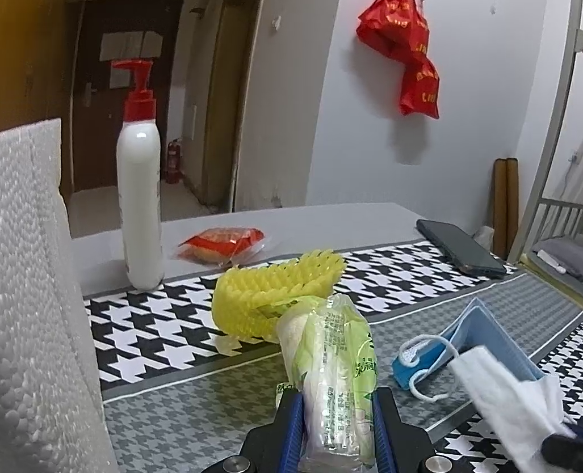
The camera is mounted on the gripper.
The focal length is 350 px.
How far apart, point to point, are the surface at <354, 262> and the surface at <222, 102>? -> about 2.51 m
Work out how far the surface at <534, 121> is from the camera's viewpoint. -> about 1.89 m
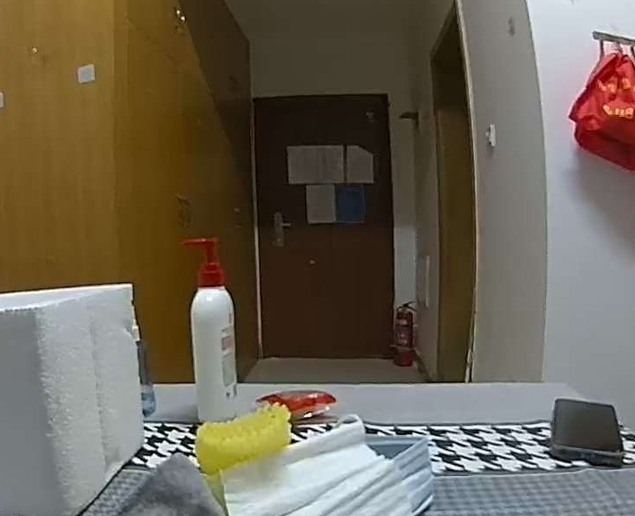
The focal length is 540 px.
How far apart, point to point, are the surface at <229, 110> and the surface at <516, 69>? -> about 2.13 m
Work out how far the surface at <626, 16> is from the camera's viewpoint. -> about 1.36 m
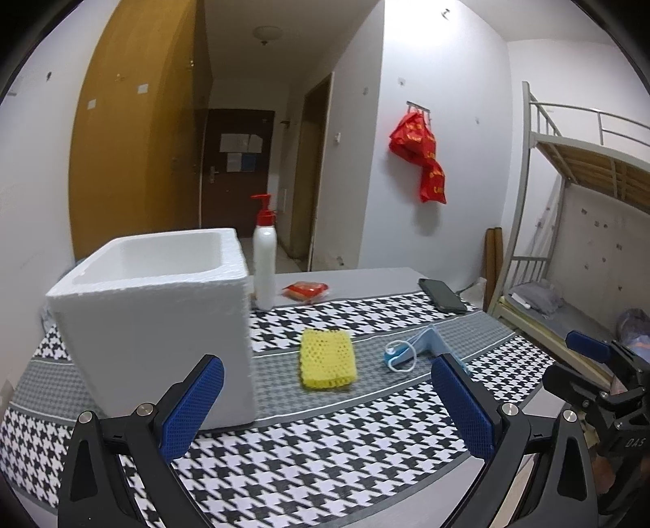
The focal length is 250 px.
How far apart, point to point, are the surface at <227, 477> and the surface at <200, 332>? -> about 0.14 m
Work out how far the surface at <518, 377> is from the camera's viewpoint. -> about 0.30 m
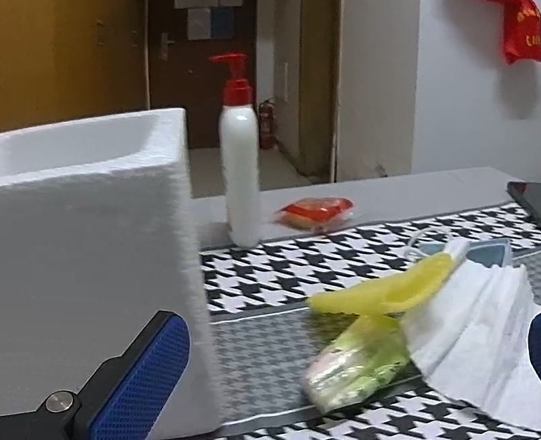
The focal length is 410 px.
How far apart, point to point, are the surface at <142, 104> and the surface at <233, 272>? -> about 3.38 m
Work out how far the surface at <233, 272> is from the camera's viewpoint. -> about 0.40 m
